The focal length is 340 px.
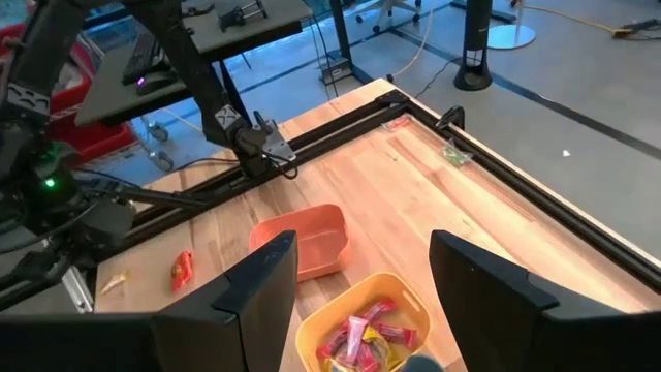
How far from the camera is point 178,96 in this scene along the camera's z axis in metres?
1.07

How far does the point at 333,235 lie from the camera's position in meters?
0.58

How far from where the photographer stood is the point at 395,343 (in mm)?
423

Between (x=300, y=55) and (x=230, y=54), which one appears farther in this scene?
(x=300, y=55)

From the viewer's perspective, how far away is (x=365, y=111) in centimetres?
80.8

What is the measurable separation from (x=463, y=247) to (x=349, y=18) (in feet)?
13.31

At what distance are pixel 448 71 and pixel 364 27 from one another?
4.203 ft

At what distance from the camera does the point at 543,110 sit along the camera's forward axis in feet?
6.93

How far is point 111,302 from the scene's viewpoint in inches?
22.96

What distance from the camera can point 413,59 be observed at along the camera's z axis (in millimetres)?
2868

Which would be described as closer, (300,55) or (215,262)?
(215,262)

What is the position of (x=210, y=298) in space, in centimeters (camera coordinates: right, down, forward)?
(-2.4, 2.1, 6.3)

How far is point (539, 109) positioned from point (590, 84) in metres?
0.43

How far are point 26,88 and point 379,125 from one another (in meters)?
0.60

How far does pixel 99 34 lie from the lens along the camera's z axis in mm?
2211

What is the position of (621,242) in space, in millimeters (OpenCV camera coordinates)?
(391, 76, 456)

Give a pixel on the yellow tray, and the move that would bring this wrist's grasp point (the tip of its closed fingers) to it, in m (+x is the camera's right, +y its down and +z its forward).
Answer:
[310,332], offset (-0.044, 0.168, 0.320)

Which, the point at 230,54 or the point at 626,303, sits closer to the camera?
the point at 626,303
